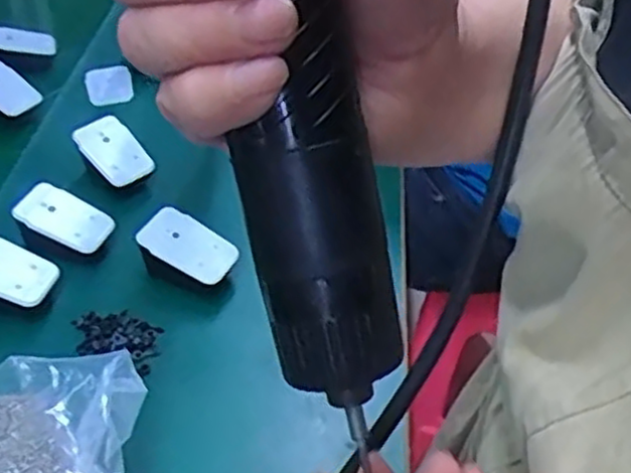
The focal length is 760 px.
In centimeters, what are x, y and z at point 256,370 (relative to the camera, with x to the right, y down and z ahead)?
(-4.1, 9.2, 52.3)

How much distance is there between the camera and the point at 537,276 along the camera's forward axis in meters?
0.264

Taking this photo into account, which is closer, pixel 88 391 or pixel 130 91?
pixel 88 391

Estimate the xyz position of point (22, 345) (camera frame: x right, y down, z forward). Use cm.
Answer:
(-20.3, 7.6, 52.4)

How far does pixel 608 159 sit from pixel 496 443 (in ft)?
0.549

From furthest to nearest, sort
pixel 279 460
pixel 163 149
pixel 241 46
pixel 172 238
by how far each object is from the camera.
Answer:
pixel 163 149
pixel 172 238
pixel 279 460
pixel 241 46

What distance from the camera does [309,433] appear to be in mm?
492

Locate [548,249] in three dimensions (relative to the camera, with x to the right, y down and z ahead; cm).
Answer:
(7.5, 0.4, 24.8)

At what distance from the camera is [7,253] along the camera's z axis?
0.550 m

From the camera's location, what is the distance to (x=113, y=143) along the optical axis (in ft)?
2.131

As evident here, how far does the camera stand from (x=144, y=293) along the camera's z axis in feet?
1.874

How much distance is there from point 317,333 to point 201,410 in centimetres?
33.6

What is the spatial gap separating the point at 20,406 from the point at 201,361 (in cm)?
13.8

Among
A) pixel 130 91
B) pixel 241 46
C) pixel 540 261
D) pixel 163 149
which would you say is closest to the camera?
pixel 241 46

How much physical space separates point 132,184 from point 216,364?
0.199 metres

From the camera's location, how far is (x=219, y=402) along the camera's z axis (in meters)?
0.510

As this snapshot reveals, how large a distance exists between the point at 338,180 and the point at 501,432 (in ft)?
0.661

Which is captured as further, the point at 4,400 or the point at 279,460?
the point at 279,460

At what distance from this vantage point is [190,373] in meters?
0.522

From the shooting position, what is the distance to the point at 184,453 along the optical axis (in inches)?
18.96

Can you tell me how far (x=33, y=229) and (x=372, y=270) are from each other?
0.445m

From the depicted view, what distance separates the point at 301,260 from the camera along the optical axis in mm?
186

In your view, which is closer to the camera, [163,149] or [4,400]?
[4,400]
